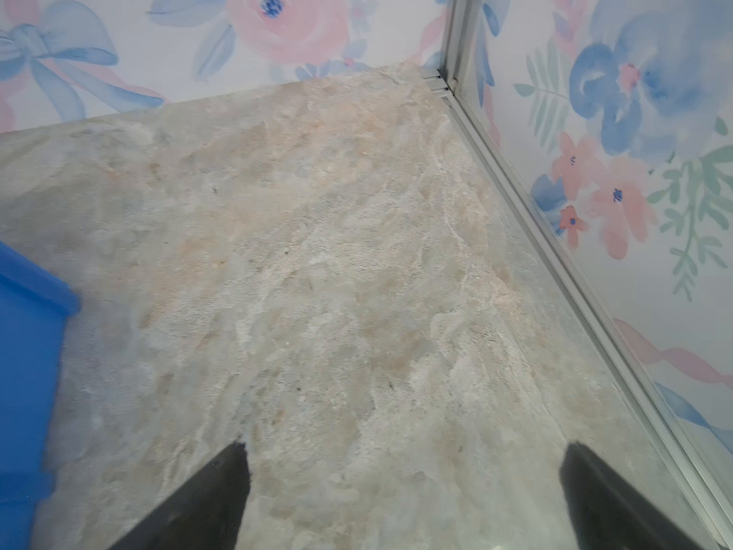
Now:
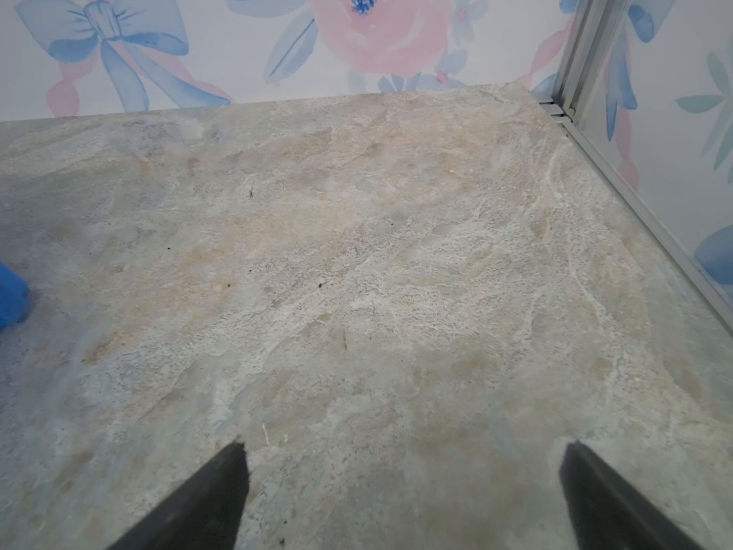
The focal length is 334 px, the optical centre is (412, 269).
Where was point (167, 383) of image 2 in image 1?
[204, 328]
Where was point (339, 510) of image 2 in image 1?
[325, 369]
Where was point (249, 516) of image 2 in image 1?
[277, 382]
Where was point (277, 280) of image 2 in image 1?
[255, 253]
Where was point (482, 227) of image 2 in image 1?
[389, 196]
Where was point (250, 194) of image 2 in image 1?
[214, 190]
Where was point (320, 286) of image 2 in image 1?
[286, 253]
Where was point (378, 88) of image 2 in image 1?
[296, 77]
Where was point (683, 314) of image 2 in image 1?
[507, 236]
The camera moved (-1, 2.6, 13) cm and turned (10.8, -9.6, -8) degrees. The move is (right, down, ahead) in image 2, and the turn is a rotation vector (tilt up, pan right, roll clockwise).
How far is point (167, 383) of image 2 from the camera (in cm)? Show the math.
Match in image 1: (204, 328)
Lens distortion: small
Corrected for the turn = (204, 328) rotated by (-10.8, 9.6, 8) degrees = (258, 362)
Shift in x = 258 − 167 = 91 px
Pixels from centre = 258 − 412 = -154 px
Depth = (focal length × move right − pixels from centre × move ahead) ÷ shift = (334 × (-1) − (-154) × 13) ÷ 91 = (-334 − (-2002)) ÷ 91 = 1668 ÷ 91 = 18.3 cm
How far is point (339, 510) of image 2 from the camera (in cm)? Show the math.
Match in image 1: (325, 369)
Lens distortion: small, but non-square pixels can throw off triangulation
Depth by eye ≈ 15.0 cm
